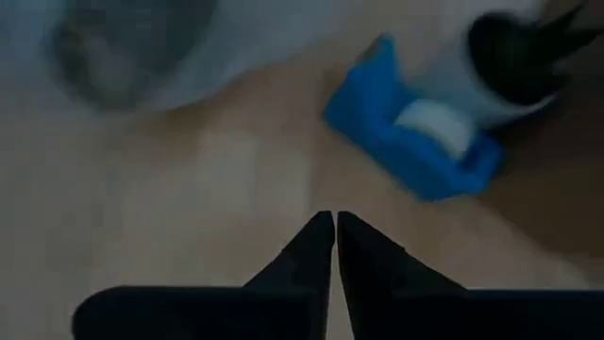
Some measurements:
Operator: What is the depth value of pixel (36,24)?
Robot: The depth is 21.6 cm.
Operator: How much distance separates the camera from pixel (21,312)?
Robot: Close to 18.0 cm.
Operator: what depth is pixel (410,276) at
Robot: The camera is 6.2 cm from pixel (410,276).
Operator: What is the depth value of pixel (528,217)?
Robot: 22.5 cm.
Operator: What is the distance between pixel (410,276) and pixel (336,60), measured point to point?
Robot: I'd say 23.4 cm.
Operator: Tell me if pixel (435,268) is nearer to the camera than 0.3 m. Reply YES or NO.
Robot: YES
